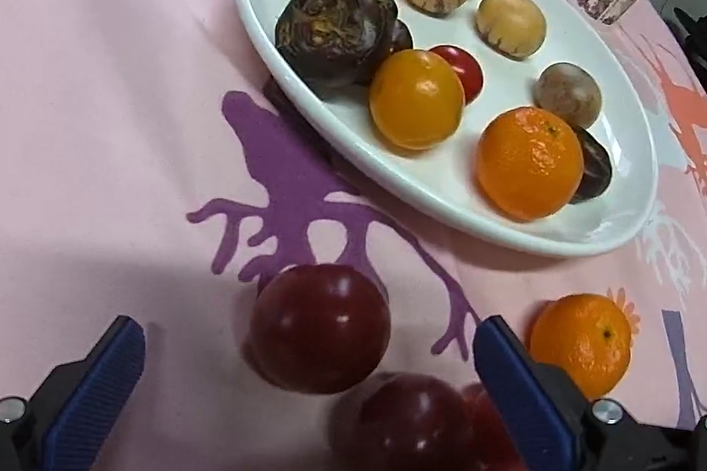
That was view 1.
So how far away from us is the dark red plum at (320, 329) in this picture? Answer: About 11 cm.
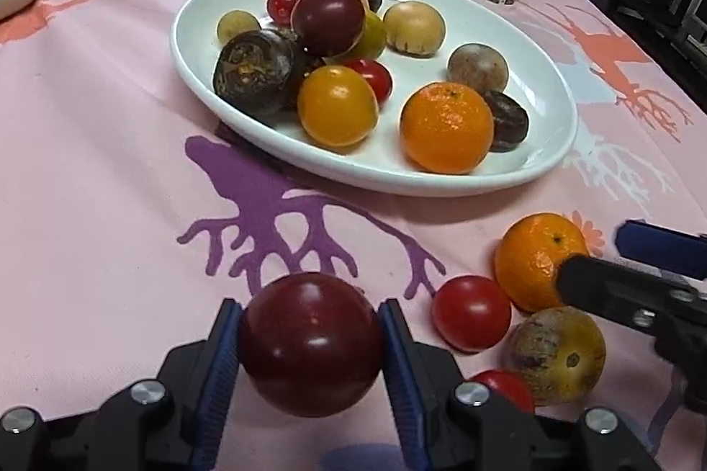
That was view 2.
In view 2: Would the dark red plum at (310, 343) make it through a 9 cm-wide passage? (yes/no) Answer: Yes.
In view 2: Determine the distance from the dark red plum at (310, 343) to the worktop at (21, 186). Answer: About 17 cm.
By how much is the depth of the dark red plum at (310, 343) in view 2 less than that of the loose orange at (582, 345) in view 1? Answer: 3 cm.
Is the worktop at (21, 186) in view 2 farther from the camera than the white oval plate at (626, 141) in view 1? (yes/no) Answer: No.
